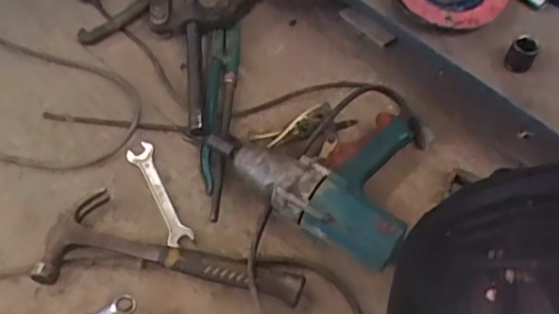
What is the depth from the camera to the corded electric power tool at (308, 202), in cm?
76.5
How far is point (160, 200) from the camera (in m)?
0.763
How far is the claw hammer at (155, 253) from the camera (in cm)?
70.4
